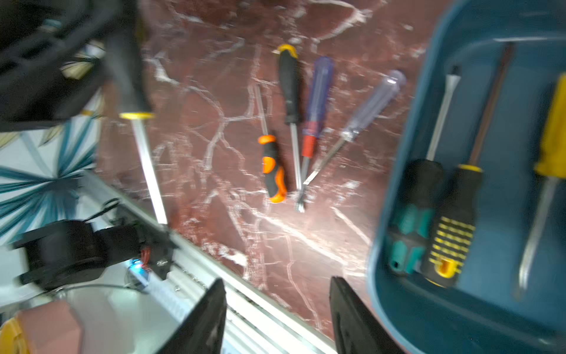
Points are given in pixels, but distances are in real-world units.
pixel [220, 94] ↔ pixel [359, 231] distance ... 26.4 centimeters
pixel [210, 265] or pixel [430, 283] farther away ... pixel [210, 265]
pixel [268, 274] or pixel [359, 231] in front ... pixel [359, 231]
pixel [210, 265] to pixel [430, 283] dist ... 28.7 centimeters
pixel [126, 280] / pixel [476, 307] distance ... 57.3 centimeters
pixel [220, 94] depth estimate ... 30.7 centimeters
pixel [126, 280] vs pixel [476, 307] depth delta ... 26.3 centimeters
